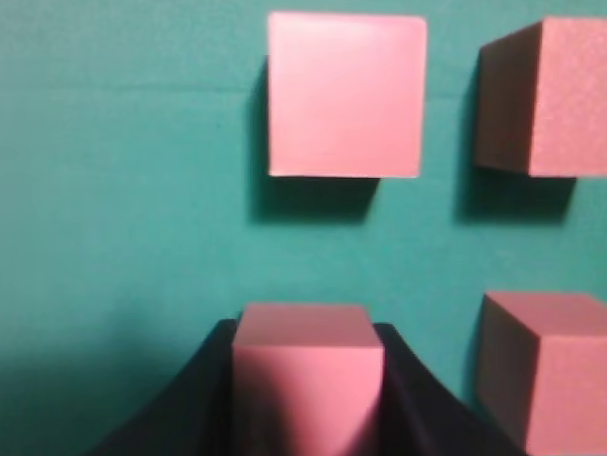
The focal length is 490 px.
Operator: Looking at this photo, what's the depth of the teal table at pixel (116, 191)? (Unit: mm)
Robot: 132 mm
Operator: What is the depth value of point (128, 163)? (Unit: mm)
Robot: 130 mm
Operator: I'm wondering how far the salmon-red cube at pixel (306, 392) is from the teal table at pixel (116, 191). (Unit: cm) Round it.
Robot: 7 cm
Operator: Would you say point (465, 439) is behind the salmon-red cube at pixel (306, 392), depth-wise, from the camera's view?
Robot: no
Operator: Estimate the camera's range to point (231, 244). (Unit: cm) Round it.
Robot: 14 cm
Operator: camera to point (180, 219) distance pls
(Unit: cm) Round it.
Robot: 13 cm
